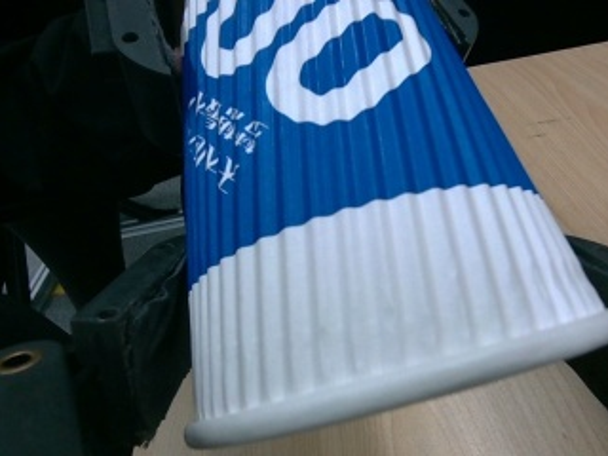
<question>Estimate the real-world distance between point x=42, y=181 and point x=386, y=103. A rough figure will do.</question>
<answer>0.31 metres</answer>
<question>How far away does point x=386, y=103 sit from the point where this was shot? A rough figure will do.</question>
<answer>0.07 metres</answer>
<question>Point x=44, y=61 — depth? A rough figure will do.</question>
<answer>0.25 metres</answer>
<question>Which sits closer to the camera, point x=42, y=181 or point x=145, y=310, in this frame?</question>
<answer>point x=145, y=310</answer>
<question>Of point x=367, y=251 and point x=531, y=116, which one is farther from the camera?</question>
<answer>point x=531, y=116</answer>
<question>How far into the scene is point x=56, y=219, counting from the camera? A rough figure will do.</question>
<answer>0.39 metres</answer>
